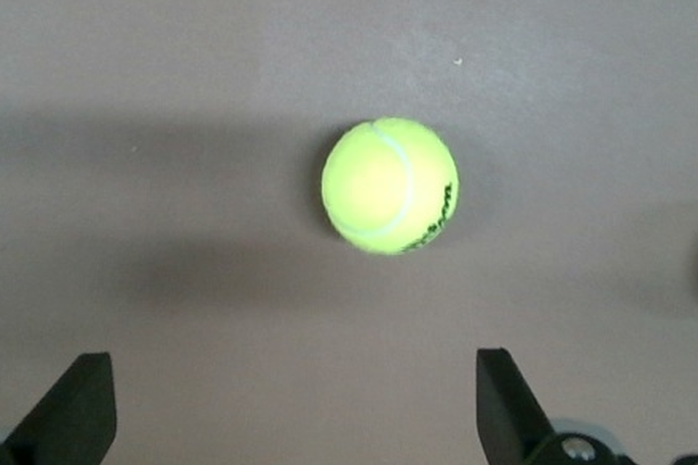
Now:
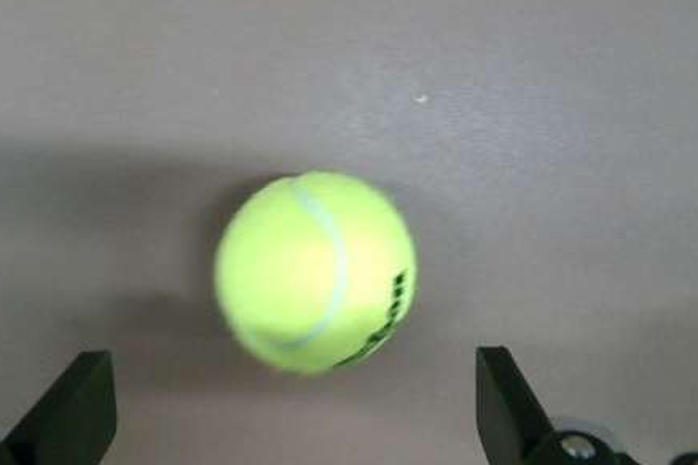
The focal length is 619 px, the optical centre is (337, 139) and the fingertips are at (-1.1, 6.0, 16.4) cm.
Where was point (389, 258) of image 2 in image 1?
[441, 175]
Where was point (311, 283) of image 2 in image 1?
[390, 191]
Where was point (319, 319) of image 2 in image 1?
[396, 214]
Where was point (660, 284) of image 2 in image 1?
[638, 192]
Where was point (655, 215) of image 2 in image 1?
[636, 142]
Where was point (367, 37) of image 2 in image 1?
[416, 16]
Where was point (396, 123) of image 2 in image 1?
[439, 80]
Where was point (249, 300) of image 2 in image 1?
[346, 203]
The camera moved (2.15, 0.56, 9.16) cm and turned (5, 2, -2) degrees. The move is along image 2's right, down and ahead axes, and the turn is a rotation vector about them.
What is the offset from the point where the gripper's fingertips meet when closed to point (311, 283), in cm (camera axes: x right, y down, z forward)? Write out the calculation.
Same point in image 1: (390, 191)
Lens distortion: small
Corrected for the turn = (390, 191) rotated by (-5, -2, 2) degrees = (366, 247)
Disparity in x = 366 - 311 = 55 px
Pixels from centre = 366 - 337 = 29 px
Depth = (focal length * move right - pixels from centre * move ahead) / disparity = (619 * 2.15 - 29 * 9.16) / 55 = (1330.85 - 265.64) / 55 = 1065.21 / 55 = 19.4 cm
Right of the camera = (x - centre x) * depth / focal length = (311 - 337) * 19.4 / 619 = -0.8 cm
Down from the camera = (y - centre y) * depth / focal length = (283 - 139) * 19.4 / 619 = 4.5 cm
Offset = (right, down, depth) - fingertips = (-0.8, 4.5, 19.4) - (-1.1, 6.0, 16.4) = (0.3, -1.5, 3.0) cm
Between the fingers? no
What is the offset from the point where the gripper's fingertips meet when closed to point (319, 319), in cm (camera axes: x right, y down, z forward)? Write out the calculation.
Same point in image 1: (396, 214)
Lens distortion: small
Corrected for the turn = (396, 214) rotated by (-5, -2, 2) degrees = (371, 271)
Disparity in x = 371 - 319 = 52 px
Pixels from centre = 371 - 337 = 34 px
Depth = (focal length * move right - pixels from centre * move ahead) / disparity = (619 * 2.15 - 34 * 9.16) / 52 = (1330.85 - 311.44) / 52 = 1019.41 / 52 = 19.6 cm
Right of the camera = (x - centre x) * depth / focal length = (319 - 337) * 19.6 / 619 = -0.6 cm
Down from the camera = (y - centre y) * depth / focal length = (319 - 139) * 19.6 / 619 = 5.7 cm
Offset = (right, down, depth) - fingertips = (-0.6, 5.7, 19.6) - (-1.1, 6.0, 16.4) = (0.5, -0.3, 3.2) cm
Between the fingers? no
